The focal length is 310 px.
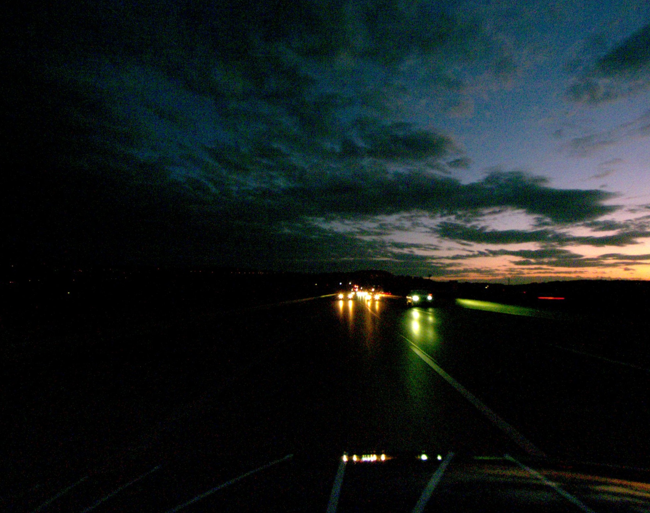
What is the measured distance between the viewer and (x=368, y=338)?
425 inches

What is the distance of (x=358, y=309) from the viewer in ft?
88.4

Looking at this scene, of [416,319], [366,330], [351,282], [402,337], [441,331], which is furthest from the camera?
[351,282]

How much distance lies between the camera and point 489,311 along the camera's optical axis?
2066cm

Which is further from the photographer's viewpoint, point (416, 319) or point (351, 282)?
point (351, 282)

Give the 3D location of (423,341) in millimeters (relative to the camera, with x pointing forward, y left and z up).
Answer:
(9645, -3211, -2717)

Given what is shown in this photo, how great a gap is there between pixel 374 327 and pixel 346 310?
12.7m

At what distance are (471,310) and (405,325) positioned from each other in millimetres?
10457

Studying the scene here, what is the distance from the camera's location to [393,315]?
19955 mm

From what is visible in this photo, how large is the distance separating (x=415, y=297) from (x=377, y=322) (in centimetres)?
1789

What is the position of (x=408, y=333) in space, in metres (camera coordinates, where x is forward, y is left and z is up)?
(11.70, -3.29, -2.94)

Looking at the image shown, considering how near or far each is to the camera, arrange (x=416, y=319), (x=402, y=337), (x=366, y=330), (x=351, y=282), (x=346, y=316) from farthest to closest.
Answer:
(x=351, y=282) > (x=346, y=316) > (x=416, y=319) > (x=366, y=330) > (x=402, y=337)

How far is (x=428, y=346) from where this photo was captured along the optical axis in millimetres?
8683

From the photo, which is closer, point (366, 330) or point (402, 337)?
point (402, 337)

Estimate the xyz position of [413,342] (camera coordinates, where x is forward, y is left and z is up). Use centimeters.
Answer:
(945, -284, -270)

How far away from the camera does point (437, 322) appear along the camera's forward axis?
14888mm

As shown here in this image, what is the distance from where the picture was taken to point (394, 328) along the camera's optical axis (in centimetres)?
1317

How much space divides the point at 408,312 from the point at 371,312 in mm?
2896

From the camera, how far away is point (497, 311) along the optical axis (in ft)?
63.9

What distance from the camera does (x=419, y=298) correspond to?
32.4 metres

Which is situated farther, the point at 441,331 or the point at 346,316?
the point at 346,316

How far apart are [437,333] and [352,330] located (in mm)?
3500

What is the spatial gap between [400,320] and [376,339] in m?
6.64
